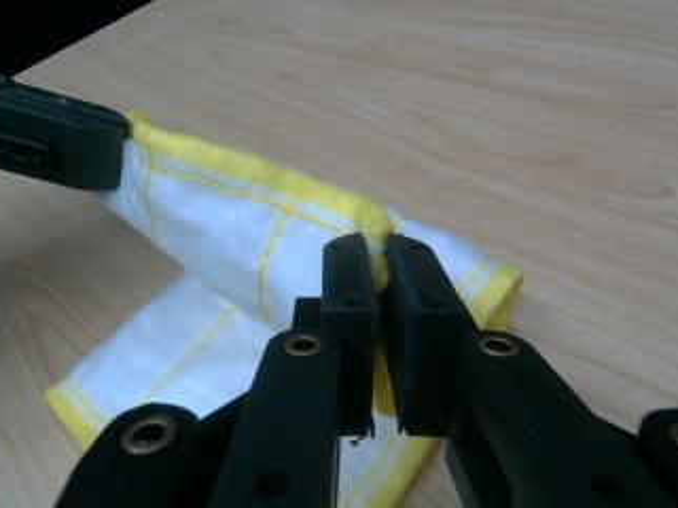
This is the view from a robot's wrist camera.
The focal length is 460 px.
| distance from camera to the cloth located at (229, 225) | 4.5 inches. |
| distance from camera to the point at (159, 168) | 5.4 inches. |
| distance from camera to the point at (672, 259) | 7.2 inches. |
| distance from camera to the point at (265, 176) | 4.5 inches. |
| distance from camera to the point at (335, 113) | 11.5 inches. |
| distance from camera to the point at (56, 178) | 5.7 inches. |
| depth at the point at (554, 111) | 10.0 inches. |
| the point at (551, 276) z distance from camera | 7.4 inches. |
